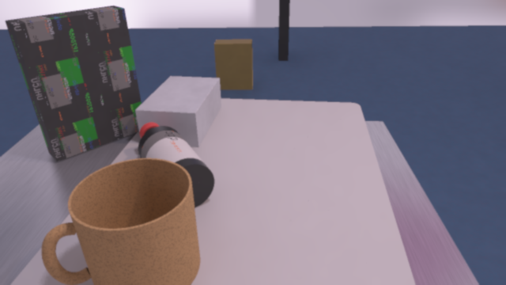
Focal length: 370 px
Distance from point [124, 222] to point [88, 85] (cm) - 23 cm
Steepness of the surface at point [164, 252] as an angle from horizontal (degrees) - 90°
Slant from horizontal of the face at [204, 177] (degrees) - 90°
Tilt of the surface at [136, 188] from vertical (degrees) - 0°
